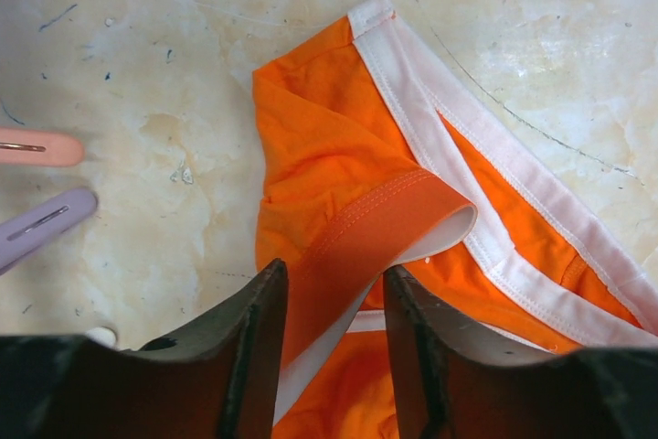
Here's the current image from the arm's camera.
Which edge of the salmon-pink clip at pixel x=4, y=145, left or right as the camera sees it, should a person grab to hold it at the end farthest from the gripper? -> Left.
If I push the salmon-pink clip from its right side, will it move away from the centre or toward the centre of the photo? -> Away from the centre.
